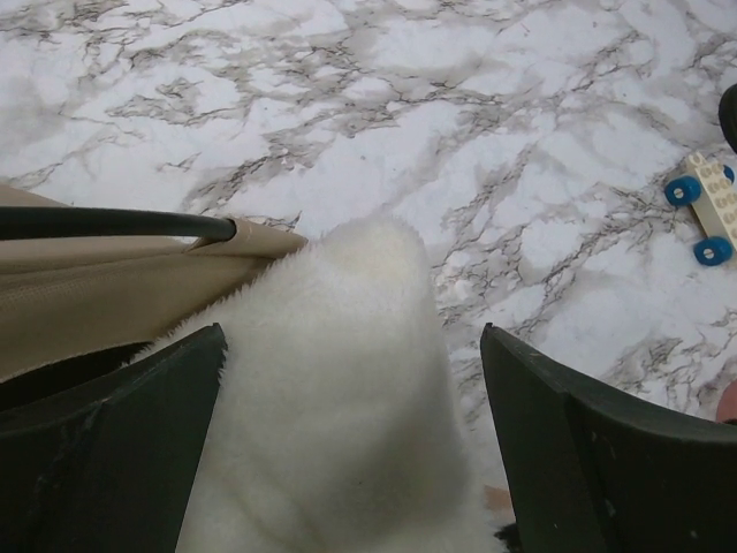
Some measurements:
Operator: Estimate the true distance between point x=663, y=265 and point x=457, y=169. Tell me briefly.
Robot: I get 22.1 cm.
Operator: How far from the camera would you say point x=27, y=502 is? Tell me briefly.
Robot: 6.6 cm from the camera.
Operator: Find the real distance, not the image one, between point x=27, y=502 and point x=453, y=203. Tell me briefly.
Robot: That's roughly 36.0 cm.
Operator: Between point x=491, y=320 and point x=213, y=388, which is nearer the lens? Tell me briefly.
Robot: The nearer one is point x=213, y=388.
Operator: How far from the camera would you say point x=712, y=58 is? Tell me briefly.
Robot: 50.4 cm, roughly.
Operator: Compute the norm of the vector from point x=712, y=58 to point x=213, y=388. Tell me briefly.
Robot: I get 63.4 cm.
